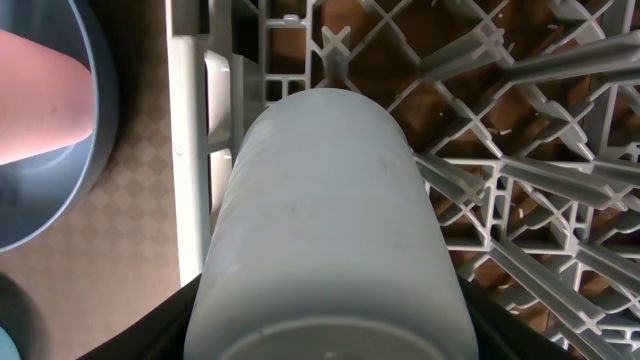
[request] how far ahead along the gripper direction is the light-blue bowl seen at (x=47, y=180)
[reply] 13.0cm.
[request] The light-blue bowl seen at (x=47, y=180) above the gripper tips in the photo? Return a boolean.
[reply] True.
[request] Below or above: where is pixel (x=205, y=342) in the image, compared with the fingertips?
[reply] Below.
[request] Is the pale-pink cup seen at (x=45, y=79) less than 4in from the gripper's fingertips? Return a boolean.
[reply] False
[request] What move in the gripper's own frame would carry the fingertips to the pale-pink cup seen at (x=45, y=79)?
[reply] 13.4cm left / 5.0cm up / 9.1cm forward.
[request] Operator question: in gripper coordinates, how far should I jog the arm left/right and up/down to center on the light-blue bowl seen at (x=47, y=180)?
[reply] 18.9cm left / 2.3cm down.
